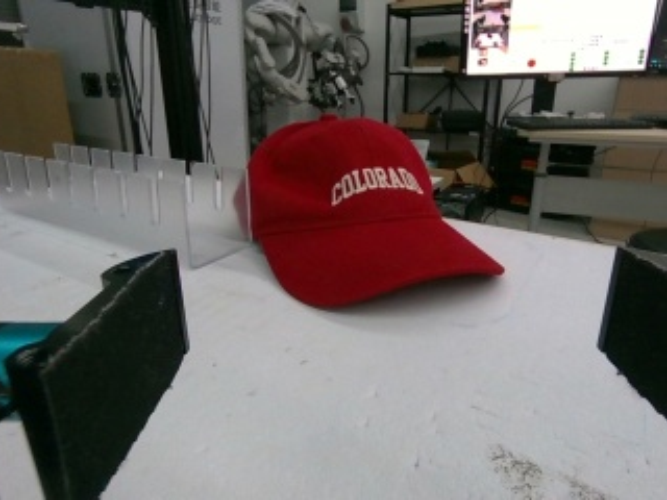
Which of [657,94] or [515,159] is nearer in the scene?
[657,94]

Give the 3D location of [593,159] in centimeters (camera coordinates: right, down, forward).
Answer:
(132.7, -46.4, 227.4)

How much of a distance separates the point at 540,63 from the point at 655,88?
0.87m

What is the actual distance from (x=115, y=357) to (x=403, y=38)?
3515 millimetres

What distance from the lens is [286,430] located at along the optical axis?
18.5 centimetres

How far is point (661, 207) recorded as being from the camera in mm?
1601

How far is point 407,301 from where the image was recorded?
0.29m

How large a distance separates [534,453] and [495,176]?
2.90 meters

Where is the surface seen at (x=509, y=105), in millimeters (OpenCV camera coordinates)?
(1156, -952, 2937)

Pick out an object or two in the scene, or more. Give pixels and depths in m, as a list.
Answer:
- cap (361, 209): 0.325 m
- rack (121, 196): 0.364 m

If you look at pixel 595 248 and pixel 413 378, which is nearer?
pixel 413 378

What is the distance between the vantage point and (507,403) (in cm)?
19.9

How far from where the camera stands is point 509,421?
0.617ft

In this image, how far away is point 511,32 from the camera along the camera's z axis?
5.128 ft

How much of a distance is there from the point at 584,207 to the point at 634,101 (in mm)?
777

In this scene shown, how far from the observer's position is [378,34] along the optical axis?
3257 mm

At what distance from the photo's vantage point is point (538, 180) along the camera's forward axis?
5.639ft

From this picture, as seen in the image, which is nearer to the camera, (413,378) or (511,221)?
(413,378)
